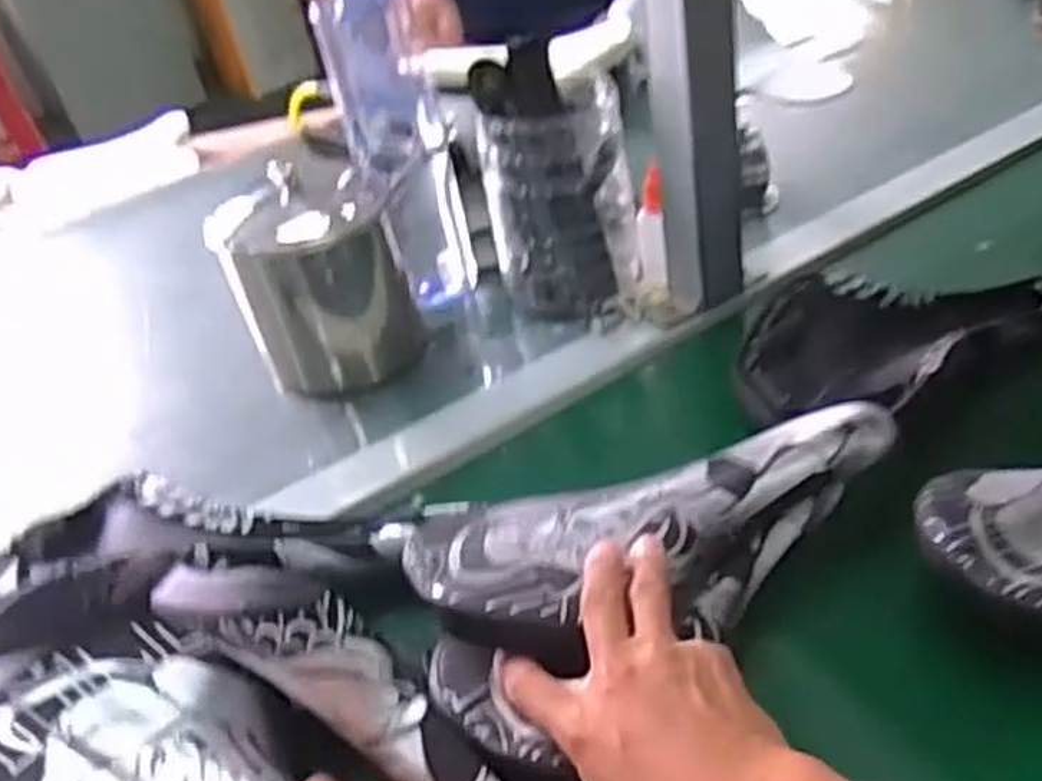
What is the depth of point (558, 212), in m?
0.662
